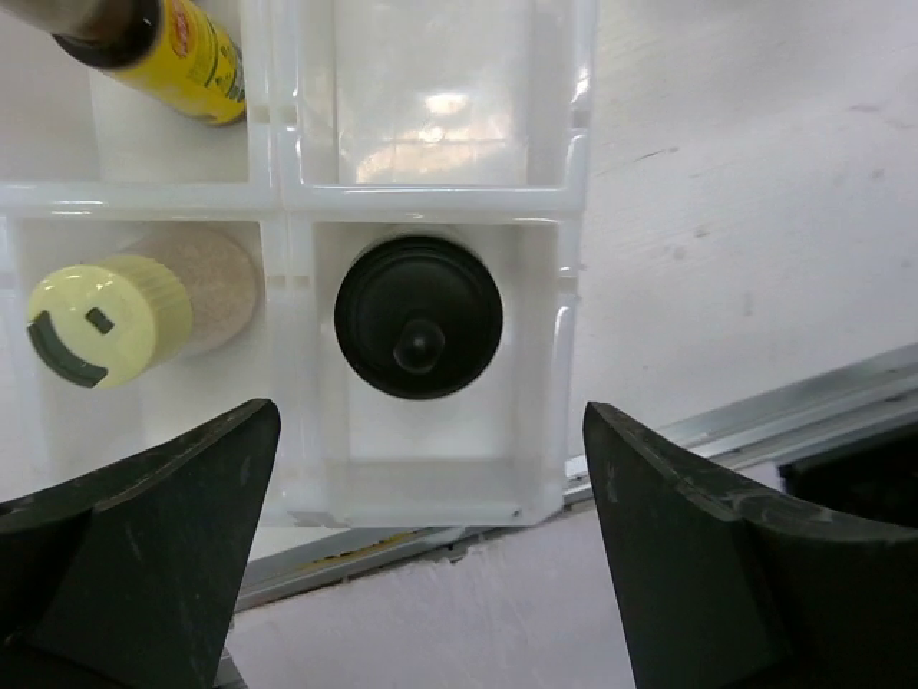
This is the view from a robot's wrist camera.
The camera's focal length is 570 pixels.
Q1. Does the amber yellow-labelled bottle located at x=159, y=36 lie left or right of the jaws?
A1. left

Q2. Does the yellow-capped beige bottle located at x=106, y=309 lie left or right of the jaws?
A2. left

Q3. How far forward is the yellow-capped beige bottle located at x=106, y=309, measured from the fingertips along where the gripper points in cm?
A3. 6cm

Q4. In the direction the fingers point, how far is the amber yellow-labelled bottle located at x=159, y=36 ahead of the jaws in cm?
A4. 11cm

